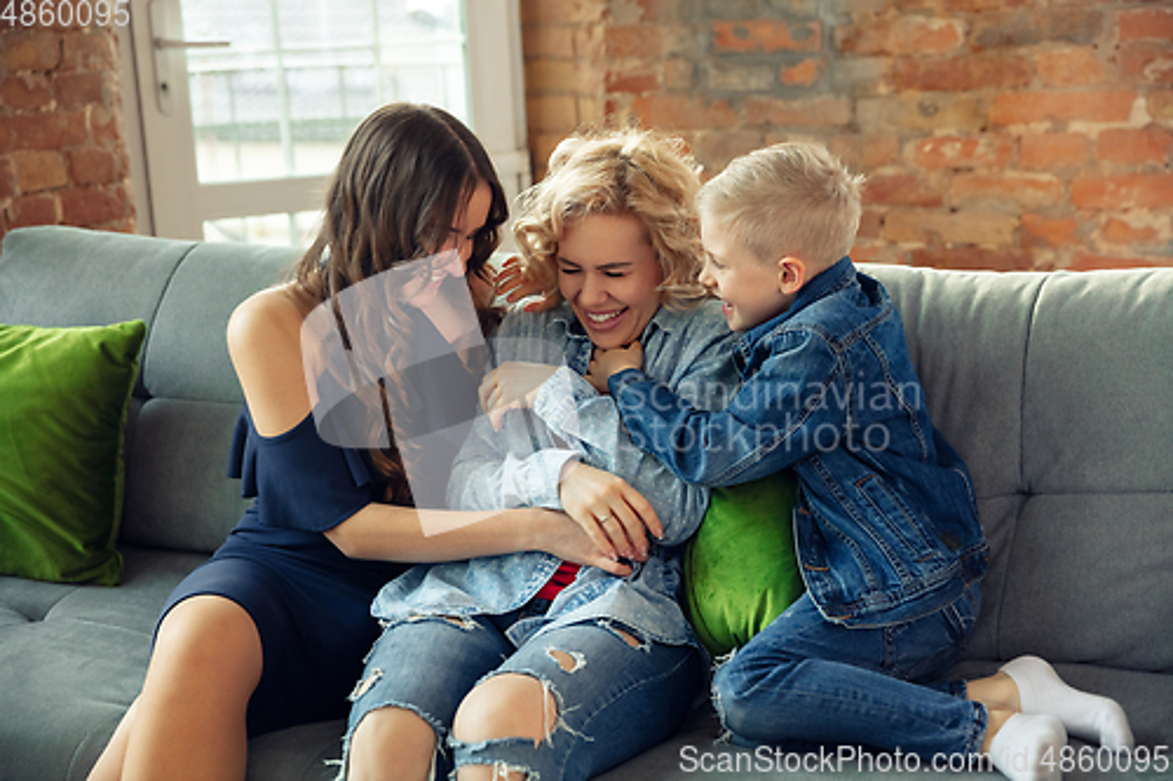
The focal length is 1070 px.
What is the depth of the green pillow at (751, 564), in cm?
134.5
